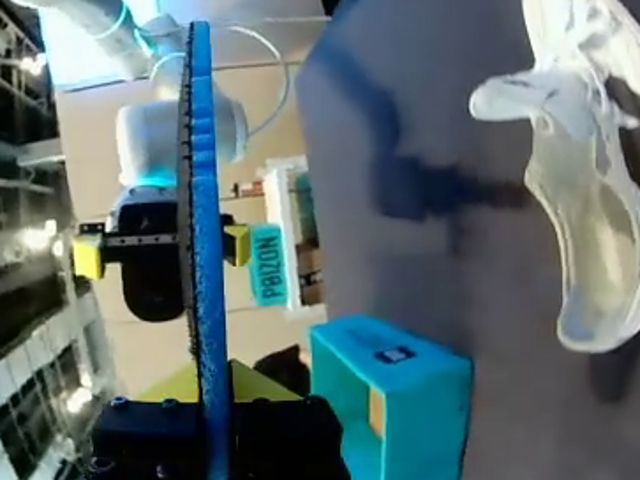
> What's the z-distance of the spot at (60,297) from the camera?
5.43 meters.
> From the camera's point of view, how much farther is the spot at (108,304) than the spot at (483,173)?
1.78 meters.
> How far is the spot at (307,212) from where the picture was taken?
2.10 meters.
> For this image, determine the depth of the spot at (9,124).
4.12 meters.
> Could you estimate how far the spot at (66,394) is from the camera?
5.12 meters.
